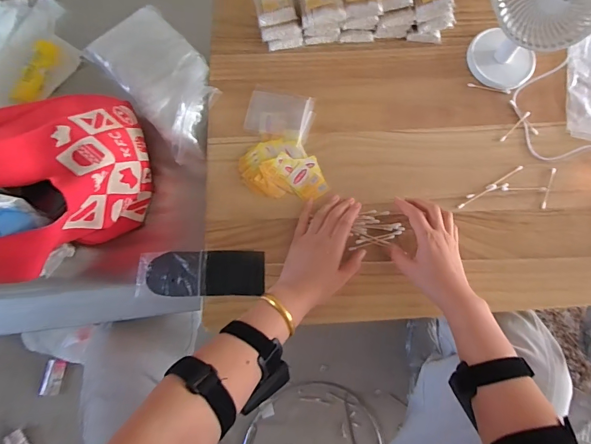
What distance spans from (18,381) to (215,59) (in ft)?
3.566

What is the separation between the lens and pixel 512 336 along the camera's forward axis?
1.682 feet

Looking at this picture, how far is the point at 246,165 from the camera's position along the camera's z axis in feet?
1.924

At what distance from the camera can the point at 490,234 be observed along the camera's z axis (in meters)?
0.556

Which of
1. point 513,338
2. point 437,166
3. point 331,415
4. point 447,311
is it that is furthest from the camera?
point 331,415

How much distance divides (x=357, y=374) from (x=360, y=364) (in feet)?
0.092

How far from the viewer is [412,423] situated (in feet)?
1.839

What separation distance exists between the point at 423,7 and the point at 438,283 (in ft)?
1.370

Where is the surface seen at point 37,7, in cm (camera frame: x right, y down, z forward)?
(-46.1, -39.4, 71.2)

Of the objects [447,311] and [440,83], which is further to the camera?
[440,83]

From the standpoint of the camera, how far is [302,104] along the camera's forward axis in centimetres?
59.5

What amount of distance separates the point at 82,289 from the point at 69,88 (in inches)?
14.23

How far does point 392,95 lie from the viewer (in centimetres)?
59.0

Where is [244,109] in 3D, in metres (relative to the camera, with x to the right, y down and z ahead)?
(-0.080, -0.186, 0.607)

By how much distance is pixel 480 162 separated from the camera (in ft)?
1.847

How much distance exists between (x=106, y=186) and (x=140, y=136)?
0.107 meters

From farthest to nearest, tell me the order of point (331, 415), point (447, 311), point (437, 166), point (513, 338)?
point (331, 415)
point (437, 166)
point (513, 338)
point (447, 311)

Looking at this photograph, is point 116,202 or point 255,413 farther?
point 255,413

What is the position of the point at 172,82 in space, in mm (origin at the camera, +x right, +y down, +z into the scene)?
(-190, -224, 603)

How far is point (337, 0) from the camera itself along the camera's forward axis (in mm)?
536

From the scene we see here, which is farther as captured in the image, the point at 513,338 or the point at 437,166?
the point at 437,166

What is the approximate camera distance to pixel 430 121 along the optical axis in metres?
0.579

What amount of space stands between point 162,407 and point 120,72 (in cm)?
50.1
